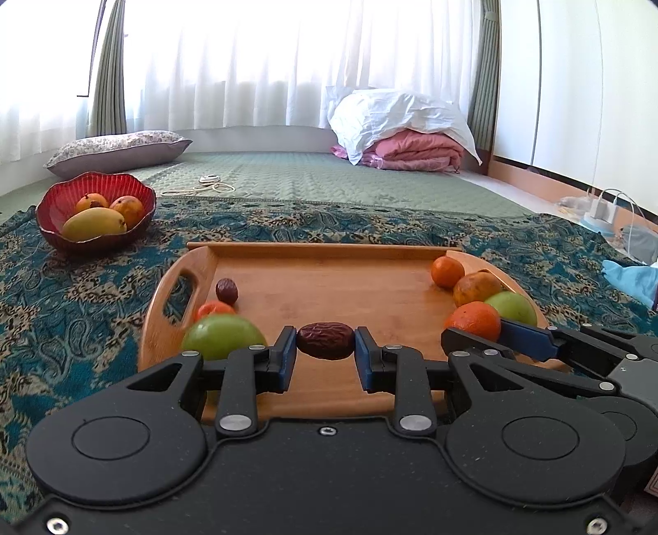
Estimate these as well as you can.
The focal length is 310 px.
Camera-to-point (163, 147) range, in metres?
1.120 metres
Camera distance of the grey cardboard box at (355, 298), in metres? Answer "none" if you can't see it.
none
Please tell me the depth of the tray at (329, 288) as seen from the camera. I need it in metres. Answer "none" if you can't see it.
0.327 metres
